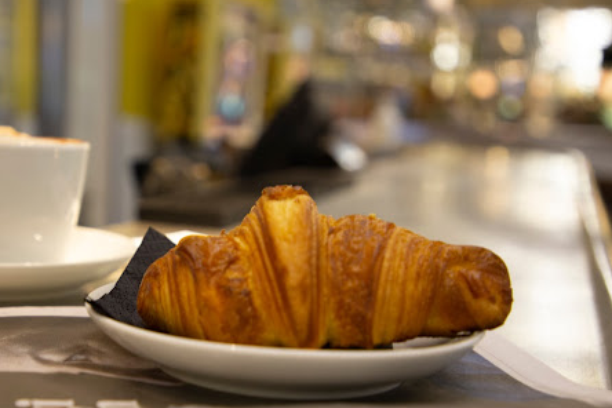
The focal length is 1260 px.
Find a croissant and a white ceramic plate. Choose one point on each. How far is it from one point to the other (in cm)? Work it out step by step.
Croissant: at (321, 283), depth ≈ 48.4 cm
White ceramic plate: at (284, 361), depth ≈ 45.4 cm
Gap across the image ≈ 3.3 cm
Depth gap = 48.4 - 45.4 = 3.0 cm
Distance = √(gap across the image² + depth gap²) = √(3.3² + 3.0²) = 4.5 cm
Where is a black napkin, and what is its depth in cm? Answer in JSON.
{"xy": [133, 280], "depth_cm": 55.7}
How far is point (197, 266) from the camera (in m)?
0.485
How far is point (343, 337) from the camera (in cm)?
48.8
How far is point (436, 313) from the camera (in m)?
0.502
